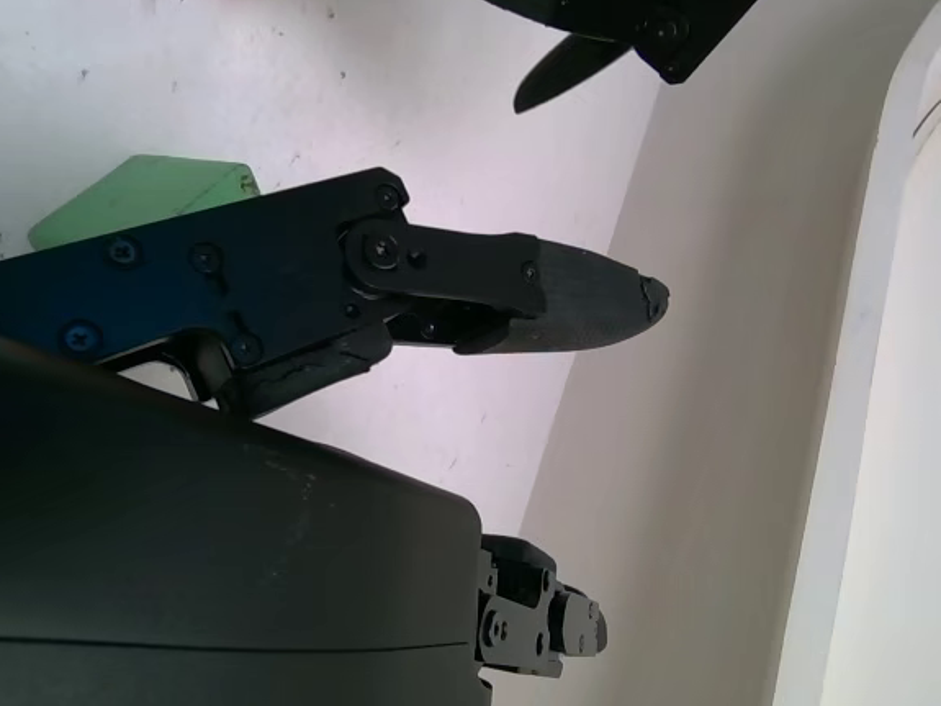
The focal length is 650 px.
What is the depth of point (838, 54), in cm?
105.2
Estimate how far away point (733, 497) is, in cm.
79.8
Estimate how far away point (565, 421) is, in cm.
78.8
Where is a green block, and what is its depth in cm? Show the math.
Position in the image: (146, 190)
Edge pixels: (54, 211), (242, 165)
Span in the image = sqrt((242 - 54)**2 + (211 - 165)**2) = 194 px
Actual span ~ 6.0 cm
Distance from the camera = focal length * actual span / span in the image = 650 * 6.0 / 194 = 20.1 cm
